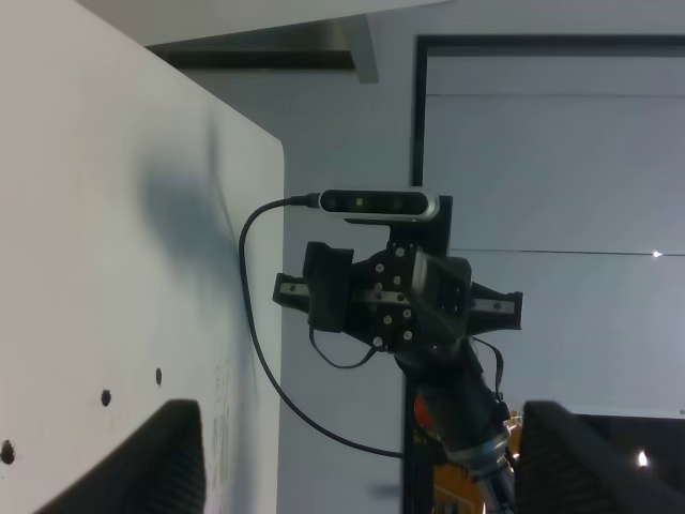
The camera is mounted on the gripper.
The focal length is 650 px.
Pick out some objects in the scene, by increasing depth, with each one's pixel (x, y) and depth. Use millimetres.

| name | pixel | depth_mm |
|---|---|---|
| white cabinet | [599, 334] | 1427 |
| white cabinet | [583, 154] | 1442 |

